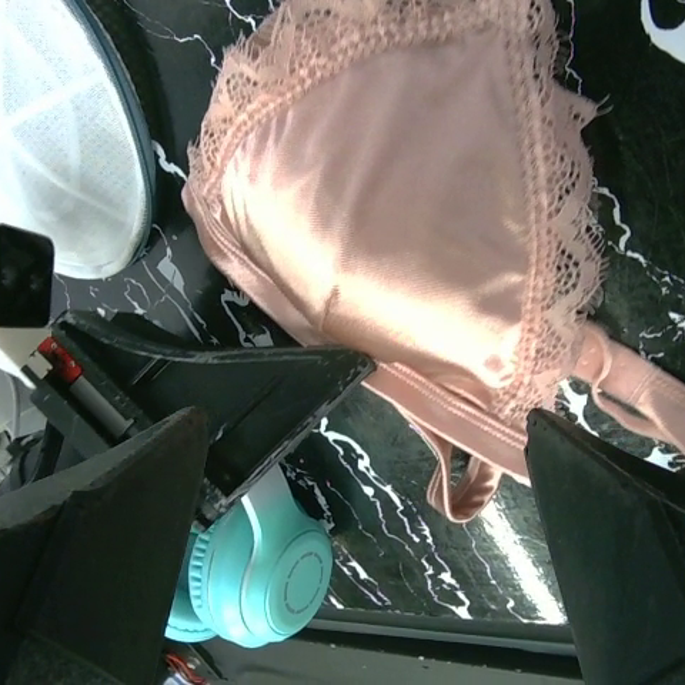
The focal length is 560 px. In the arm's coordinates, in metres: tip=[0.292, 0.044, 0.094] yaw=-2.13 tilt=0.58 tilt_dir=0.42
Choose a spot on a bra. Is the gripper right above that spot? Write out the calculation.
Bra: at (393, 214)
Where the gripper would land: (434, 336)
Offset right in the picture ≈ -0.015 m
Offset up in the picture ≈ 0.039 m
Picture right, in the arm's axes = (cos(yaw), sin(yaw)) = (cos(-2.13), sin(-2.13)) = (-0.531, -0.848)
Picture up, in the arm's axes = (-sin(yaw), cos(yaw)) = (0.848, -0.531)
Move = offset right × picture right + offset up × picture up = -0.015 × (-0.531, -0.848) + 0.039 × (0.848, -0.531) = (0.041, -0.008) m
New position = tip + move = (0.292, 0.044) + (0.041, -0.008) = (0.333, 0.036) m
Length of the move = √(0.041² + (-0.008)²) = 0.042 m
Lined up (within 0.02 m)? 0.042 ≥ 0.02, so no
